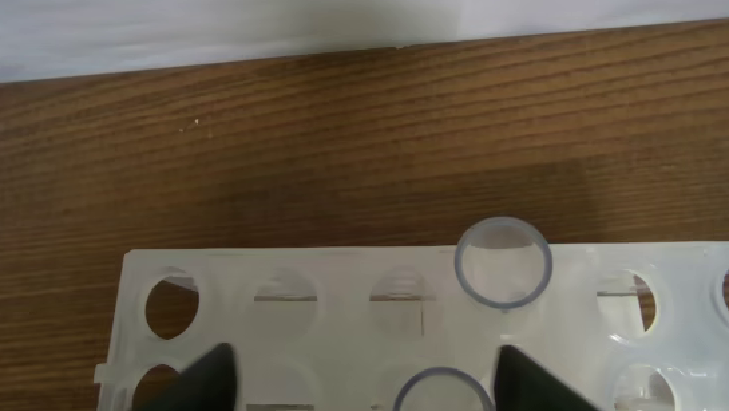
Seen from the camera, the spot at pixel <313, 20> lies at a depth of 0.229 m.
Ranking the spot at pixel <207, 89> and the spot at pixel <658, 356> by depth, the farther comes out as the spot at pixel <207, 89>.
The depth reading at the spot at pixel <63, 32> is 0.225 m.
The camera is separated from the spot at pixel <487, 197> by 0.218 m.
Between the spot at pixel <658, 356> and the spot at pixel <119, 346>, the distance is 0.144 m.
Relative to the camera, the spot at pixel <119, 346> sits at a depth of 0.117 m.
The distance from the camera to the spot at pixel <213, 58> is 0.248 m.
